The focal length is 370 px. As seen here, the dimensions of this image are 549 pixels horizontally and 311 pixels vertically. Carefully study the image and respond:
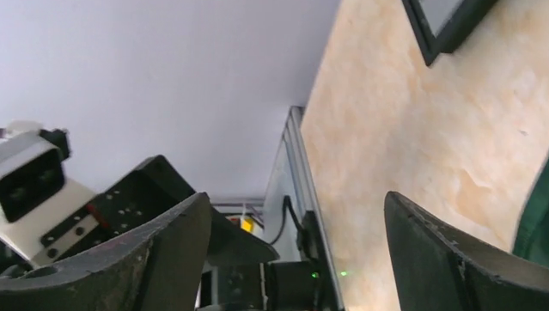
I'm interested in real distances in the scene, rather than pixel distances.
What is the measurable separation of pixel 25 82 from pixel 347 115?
1.578 ft

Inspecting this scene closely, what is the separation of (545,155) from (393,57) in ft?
0.597

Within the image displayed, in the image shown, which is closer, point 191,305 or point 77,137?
point 191,305

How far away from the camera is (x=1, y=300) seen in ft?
0.161

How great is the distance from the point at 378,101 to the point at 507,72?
15.7 centimetres

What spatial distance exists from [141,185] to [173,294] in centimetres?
19.5

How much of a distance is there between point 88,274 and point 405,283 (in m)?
0.091

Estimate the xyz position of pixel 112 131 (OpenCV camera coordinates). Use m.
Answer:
(-0.277, -0.043, 0.666)

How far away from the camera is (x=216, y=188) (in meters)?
0.818

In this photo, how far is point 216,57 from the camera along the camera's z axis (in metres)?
0.577

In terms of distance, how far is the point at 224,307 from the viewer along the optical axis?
422 mm

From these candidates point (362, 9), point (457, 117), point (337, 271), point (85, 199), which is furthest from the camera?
point (337, 271)

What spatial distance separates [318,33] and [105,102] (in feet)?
1.174

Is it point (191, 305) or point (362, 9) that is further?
point (362, 9)

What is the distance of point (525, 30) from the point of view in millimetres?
195

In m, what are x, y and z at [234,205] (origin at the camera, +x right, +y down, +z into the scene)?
(-0.087, 0.113, 0.851)

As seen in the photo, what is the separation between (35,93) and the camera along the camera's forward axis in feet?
1.946

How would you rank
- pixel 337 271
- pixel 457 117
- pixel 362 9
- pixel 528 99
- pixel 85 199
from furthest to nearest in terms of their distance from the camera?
pixel 337 271 → pixel 362 9 → pixel 85 199 → pixel 457 117 → pixel 528 99

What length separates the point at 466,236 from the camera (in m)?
0.095

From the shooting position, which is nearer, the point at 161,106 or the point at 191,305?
the point at 191,305

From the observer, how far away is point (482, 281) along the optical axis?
0.067 m

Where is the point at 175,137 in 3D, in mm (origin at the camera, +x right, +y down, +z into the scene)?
(-178, -32, 693)

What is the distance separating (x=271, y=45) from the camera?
57.0 centimetres
